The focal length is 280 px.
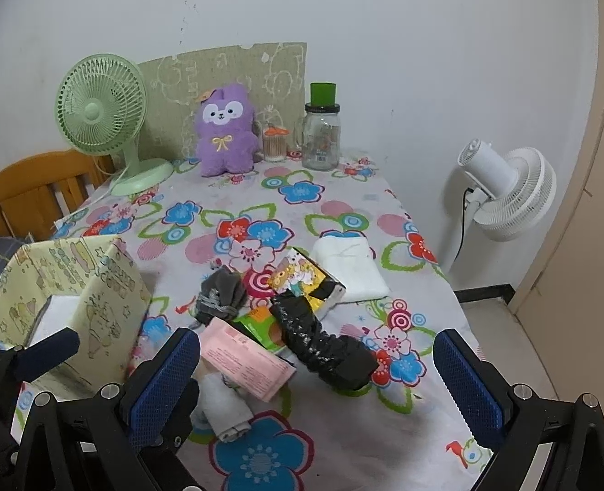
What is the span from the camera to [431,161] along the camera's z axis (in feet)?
2.399

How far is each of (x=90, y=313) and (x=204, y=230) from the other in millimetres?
251

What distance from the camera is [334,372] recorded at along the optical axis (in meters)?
0.205

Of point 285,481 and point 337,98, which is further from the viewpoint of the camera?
point 337,98

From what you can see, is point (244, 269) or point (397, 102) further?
point (397, 102)

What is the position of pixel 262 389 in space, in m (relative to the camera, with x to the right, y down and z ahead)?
(-0.032, 0.112, 0.199)

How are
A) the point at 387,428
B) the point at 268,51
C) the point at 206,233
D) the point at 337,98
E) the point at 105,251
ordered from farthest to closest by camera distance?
the point at 337,98 > the point at 268,51 > the point at 206,233 > the point at 105,251 > the point at 387,428

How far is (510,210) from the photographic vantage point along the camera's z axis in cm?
54.1

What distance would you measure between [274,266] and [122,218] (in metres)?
0.342

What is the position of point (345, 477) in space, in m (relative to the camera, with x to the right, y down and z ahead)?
(0.031, 0.178, 0.160)

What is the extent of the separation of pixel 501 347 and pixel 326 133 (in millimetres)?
1166

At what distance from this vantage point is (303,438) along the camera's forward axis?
0.189m

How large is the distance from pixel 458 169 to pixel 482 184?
0.538ft

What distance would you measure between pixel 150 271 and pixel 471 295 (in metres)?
1.312

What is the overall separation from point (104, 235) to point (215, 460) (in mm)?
241

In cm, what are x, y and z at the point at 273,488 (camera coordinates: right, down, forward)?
(-2.5, 18.4, 15.4)

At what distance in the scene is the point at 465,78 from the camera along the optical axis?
0.570 m

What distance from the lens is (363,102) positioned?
629 mm

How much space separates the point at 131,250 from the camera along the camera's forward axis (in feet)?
1.254

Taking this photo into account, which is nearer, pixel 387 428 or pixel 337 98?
pixel 387 428

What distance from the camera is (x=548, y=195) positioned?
1.527 ft

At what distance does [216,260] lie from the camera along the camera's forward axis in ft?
1.187

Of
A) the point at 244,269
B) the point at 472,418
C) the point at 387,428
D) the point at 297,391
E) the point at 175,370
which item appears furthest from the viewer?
the point at 244,269
